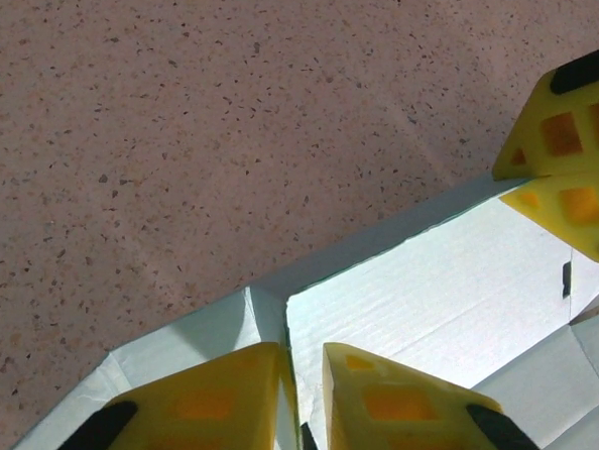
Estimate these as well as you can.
Estimate the true distance between pixel (512, 252) and pixel (88, 166).
(1) 12.7 centimetres
(2) 19.5 centimetres
2
What's the distance to pixel (117, 176) from the camera position?
(1) 18.1 centimetres
(2) 71.1 centimetres
(3) 28.6 centimetres
(4) 45.1 centimetres
1
distance camera pixel (433, 59)
(1) 44.2 centimetres
(2) 23.9 centimetres
2
Is pixel (373, 175) farther from the camera than pixel (512, 252)?
(1) No
(2) Yes
2
Nearer to camera: pixel (88, 166), or pixel (441, 131)?
(1) pixel (441, 131)
(2) pixel (88, 166)
2
distance from camera to pixel (523, 366)?
(1) 19.3 centimetres
(2) 32.6 centimetres
1
